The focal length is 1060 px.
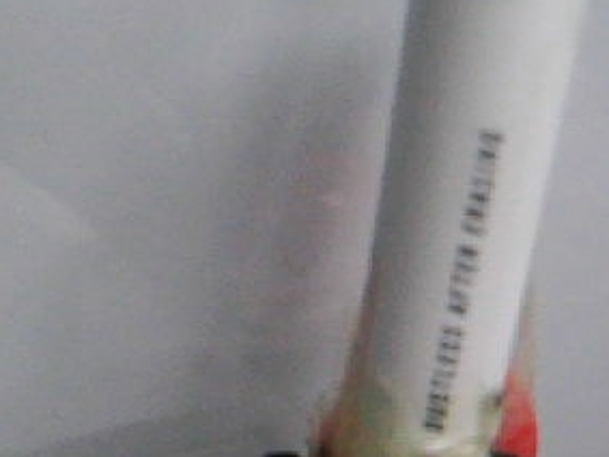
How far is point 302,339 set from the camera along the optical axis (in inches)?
5.36

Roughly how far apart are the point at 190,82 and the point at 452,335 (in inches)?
1.55

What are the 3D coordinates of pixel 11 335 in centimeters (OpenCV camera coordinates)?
(-3.2, 1.2, 12.1)

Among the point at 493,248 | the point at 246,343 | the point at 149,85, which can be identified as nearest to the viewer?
the point at 493,248

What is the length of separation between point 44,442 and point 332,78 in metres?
0.058

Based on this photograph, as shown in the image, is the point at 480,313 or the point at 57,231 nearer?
the point at 480,313

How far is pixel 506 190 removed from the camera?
0.084 meters

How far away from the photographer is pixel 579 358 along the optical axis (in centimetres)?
15.5

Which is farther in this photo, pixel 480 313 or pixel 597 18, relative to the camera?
pixel 597 18

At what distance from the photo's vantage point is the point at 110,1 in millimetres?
101

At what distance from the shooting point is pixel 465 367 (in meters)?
0.090

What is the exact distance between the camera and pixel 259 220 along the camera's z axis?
122 mm

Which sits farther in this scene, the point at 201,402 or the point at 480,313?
the point at 201,402

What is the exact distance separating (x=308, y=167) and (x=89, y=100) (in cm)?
2.6

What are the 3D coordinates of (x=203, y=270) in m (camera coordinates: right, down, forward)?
(-0.012, 0.005, 0.124)

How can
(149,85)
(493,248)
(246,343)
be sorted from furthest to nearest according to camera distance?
1. (246,343)
2. (149,85)
3. (493,248)

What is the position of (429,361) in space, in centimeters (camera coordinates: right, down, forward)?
(1.1, 1.1, 8.9)

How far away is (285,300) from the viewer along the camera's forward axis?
13.1 centimetres

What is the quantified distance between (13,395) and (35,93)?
0.040m

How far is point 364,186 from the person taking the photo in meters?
0.124

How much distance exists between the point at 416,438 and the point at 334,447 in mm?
10

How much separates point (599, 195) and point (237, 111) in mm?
52

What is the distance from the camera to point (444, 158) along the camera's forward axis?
0.275 feet
